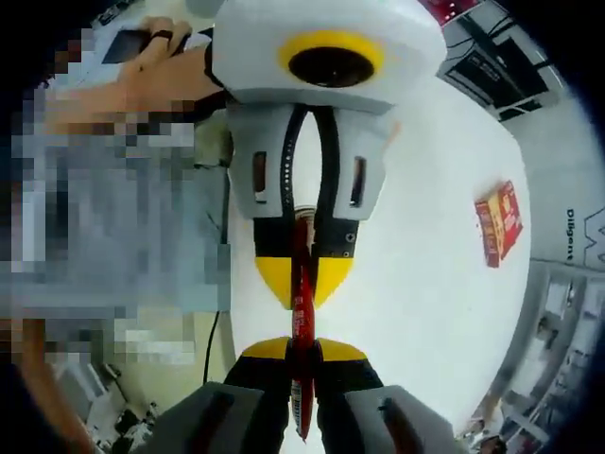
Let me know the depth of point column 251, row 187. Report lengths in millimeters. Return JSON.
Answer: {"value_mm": 88}
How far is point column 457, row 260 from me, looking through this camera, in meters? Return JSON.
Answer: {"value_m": 0.378}
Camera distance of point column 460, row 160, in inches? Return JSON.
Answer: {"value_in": 14.4}
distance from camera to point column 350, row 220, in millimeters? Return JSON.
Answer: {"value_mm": 102}
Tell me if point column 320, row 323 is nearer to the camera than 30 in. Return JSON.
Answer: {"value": true}
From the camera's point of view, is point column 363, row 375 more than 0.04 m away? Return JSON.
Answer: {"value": true}
